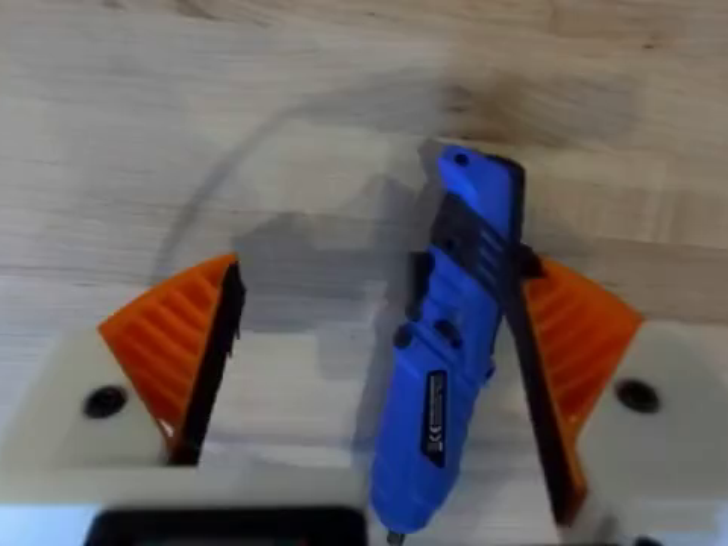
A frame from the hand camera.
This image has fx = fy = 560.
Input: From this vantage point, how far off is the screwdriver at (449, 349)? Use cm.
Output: approximately 27 cm
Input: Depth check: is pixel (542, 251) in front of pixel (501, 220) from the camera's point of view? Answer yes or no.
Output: no
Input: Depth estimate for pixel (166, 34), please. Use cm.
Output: approximately 27 cm
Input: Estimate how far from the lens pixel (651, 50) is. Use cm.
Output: approximately 30 cm
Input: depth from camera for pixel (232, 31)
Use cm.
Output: approximately 27 cm
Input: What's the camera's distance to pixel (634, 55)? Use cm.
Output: approximately 29 cm
